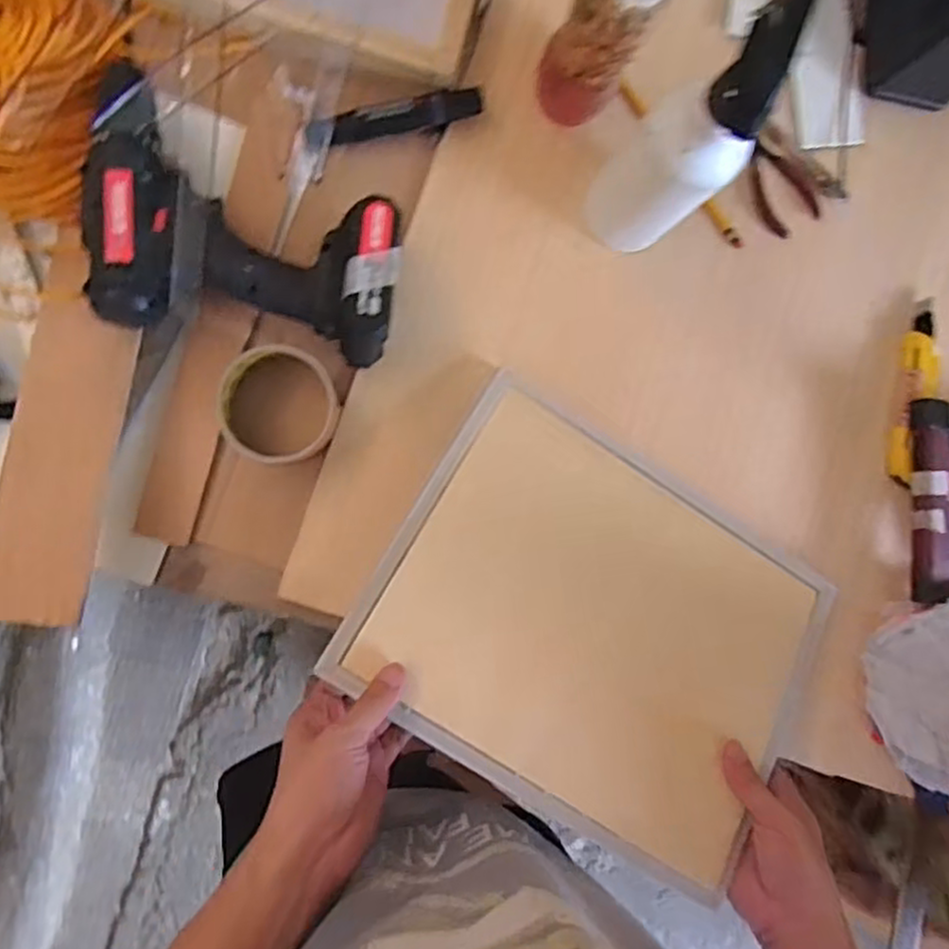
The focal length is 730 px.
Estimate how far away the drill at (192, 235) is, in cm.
51.2
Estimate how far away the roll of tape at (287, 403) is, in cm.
53.4
